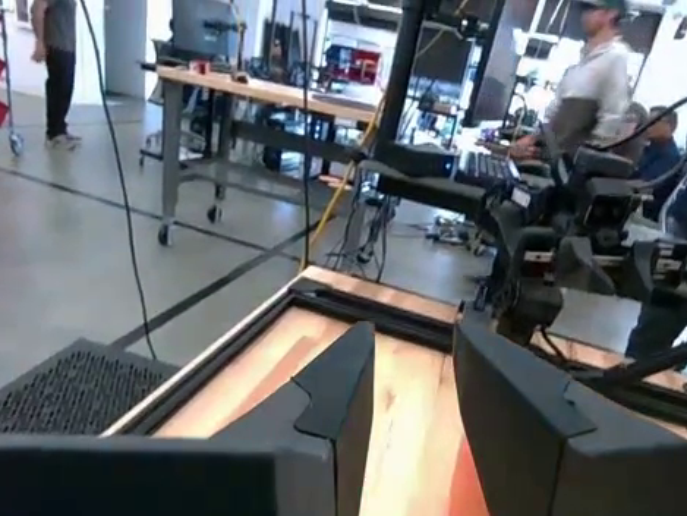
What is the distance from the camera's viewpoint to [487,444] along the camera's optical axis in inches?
3.26

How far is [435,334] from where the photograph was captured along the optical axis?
0.78m

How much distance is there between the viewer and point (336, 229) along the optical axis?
123.22 inches

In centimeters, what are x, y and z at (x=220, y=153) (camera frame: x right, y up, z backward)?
(-88.3, 75.7, -349.7)

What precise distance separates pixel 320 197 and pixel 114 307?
174.3 cm

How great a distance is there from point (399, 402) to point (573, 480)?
0.59m

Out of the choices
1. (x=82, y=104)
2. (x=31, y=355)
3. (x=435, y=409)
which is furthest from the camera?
(x=82, y=104)

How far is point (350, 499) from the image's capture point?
70mm

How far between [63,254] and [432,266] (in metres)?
2.31

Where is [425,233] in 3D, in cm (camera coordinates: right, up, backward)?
(71.3, 20.8, -406.8)

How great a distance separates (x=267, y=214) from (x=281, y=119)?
2.599 feet

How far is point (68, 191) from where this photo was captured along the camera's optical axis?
11.591 ft

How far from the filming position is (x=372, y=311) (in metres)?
0.82

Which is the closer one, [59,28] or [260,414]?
[260,414]

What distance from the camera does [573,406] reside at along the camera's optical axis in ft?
0.21

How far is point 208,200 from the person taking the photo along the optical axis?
378.6cm

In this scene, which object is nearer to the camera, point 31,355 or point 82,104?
point 31,355

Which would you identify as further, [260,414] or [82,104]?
[82,104]

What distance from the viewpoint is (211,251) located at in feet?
9.78

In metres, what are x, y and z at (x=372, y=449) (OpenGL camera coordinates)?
(0.034, -0.218, -0.536)

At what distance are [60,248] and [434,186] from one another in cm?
239.2

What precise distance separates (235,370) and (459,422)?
0.30 meters

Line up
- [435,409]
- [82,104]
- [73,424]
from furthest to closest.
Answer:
1. [82,104]
2. [73,424]
3. [435,409]
